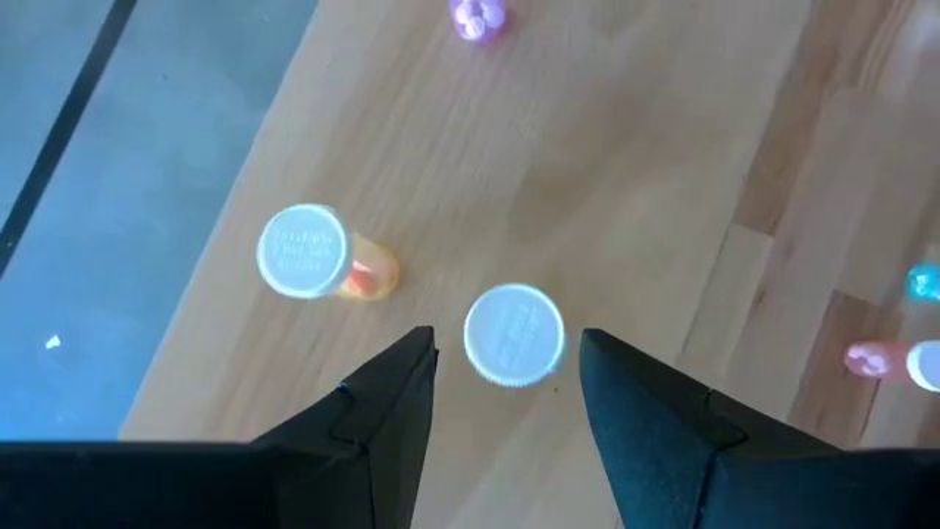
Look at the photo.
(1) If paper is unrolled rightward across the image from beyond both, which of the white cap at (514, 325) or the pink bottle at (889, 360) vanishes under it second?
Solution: The pink bottle.
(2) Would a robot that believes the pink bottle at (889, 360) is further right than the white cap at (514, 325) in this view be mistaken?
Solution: No.
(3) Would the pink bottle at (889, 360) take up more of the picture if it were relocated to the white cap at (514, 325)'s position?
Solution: Yes.
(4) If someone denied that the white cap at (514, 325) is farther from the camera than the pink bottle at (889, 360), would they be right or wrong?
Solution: Right.
